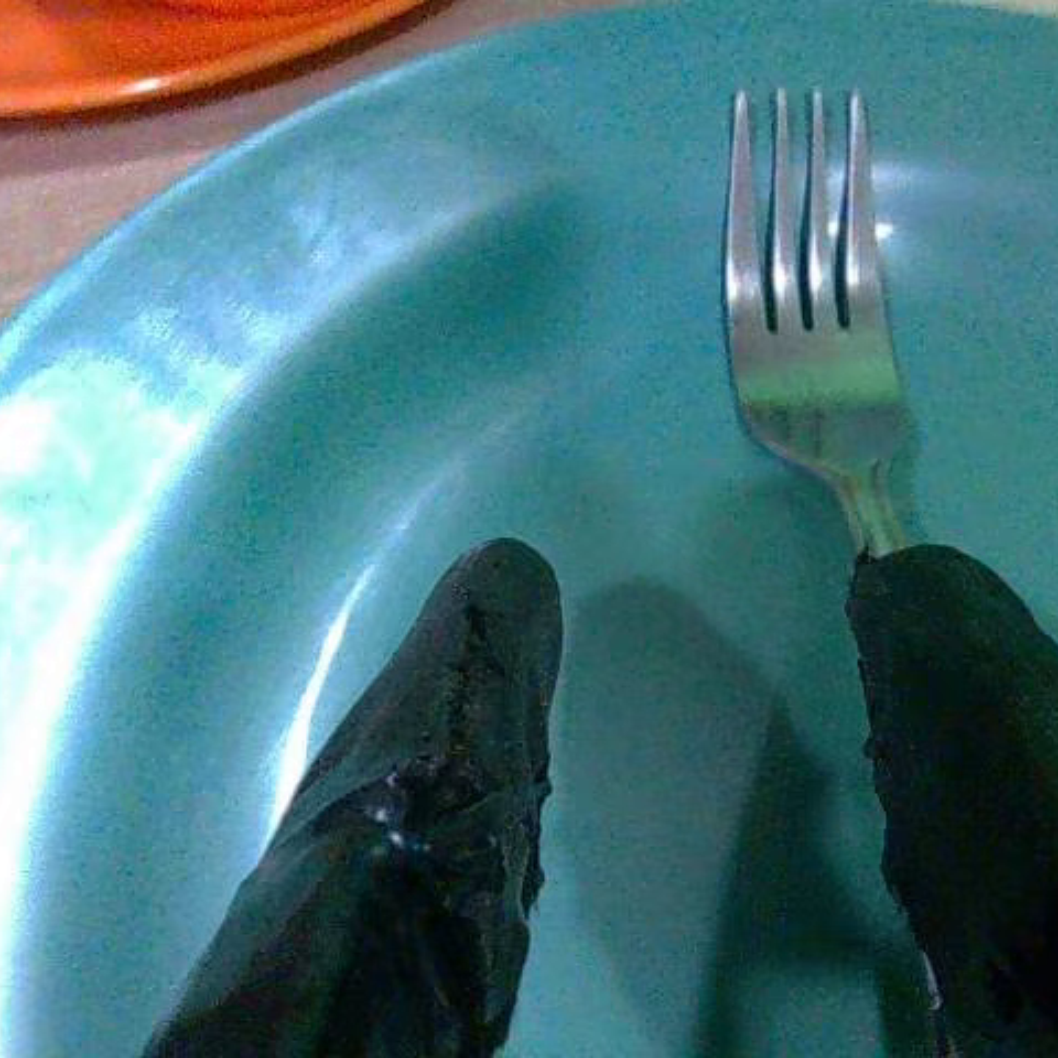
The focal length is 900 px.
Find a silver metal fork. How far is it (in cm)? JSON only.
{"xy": [818, 395], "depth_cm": 11.7}
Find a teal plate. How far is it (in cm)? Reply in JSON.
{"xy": [413, 329], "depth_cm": 11.9}
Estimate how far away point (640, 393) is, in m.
0.125
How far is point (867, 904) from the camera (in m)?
0.094
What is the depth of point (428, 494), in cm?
12.0
